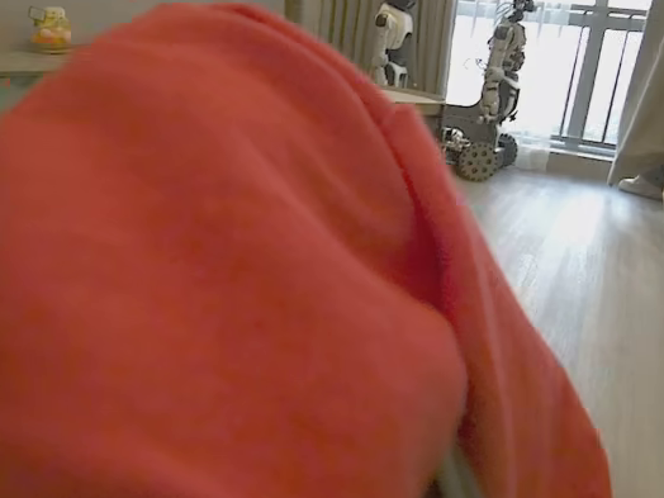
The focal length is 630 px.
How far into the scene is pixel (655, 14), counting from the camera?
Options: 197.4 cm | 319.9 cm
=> 319.9 cm
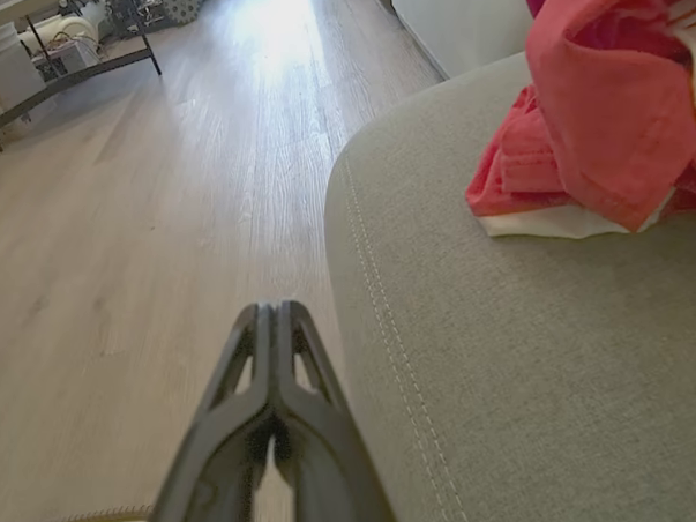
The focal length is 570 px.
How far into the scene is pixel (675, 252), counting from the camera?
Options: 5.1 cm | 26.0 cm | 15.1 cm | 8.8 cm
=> 26.0 cm
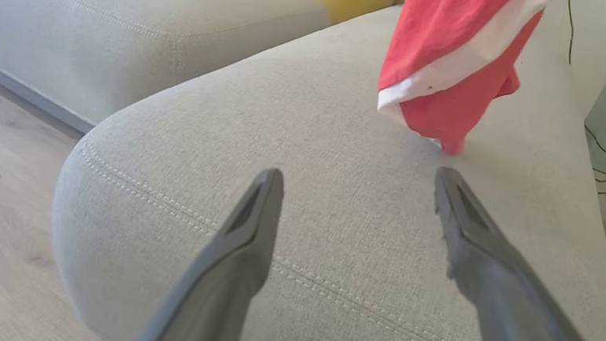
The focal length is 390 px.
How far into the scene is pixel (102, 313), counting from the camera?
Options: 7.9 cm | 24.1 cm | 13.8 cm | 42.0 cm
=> 42.0 cm
